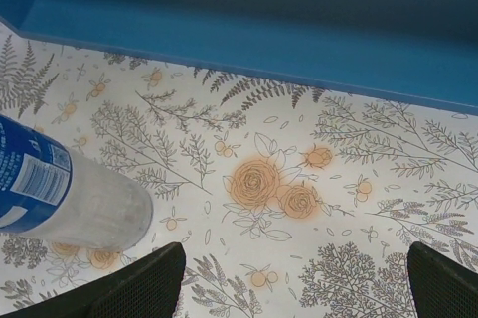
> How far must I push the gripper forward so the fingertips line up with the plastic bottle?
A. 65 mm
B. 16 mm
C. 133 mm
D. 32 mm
A
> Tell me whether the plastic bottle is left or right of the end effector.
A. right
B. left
B
